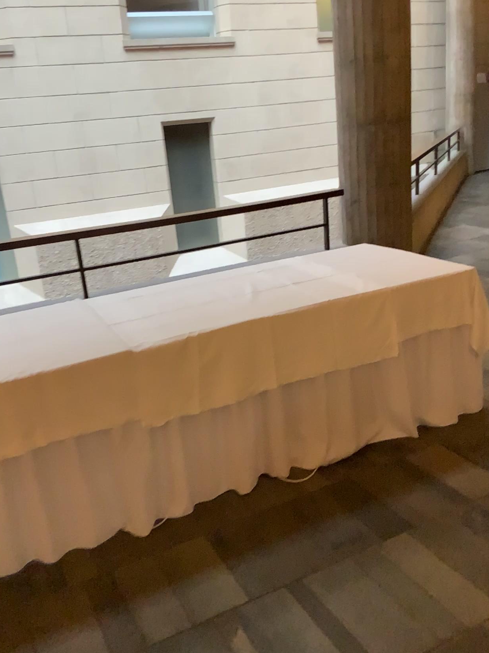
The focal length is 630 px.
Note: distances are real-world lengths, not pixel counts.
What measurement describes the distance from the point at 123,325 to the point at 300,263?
1.21 m

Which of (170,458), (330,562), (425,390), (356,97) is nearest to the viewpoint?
(330,562)

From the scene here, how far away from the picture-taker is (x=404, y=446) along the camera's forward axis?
9.59 feet

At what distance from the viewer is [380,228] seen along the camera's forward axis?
15.0 ft

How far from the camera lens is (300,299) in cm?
270

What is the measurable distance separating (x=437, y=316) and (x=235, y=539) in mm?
1371

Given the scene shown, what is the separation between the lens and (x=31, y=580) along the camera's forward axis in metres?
2.26

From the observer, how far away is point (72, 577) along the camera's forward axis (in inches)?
89.2

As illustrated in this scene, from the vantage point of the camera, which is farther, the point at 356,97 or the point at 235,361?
the point at 356,97

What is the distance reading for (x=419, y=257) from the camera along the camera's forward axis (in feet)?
10.7

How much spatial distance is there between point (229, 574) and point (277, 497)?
1.54 feet

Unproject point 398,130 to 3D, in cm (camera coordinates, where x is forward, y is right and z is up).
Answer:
(441, 110, 139)

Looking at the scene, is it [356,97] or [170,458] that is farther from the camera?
[356,97]

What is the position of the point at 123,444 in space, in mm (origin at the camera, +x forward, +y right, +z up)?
(2403, -461, -447)

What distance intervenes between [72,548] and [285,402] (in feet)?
3.33

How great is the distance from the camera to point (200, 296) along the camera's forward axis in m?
2.89

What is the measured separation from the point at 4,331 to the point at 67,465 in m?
0.67

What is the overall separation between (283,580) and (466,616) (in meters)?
0.58

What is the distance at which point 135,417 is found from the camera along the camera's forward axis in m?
2.36

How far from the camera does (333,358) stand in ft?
8.90

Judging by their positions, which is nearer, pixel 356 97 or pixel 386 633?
pixel 386 633

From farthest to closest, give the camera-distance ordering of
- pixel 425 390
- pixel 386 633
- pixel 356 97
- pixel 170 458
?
pixel 356 97
pixel 425 390
pixel 170 458
pixel 386 633

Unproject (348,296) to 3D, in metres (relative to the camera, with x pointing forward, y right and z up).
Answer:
(2.71, 0.45, 0.13)
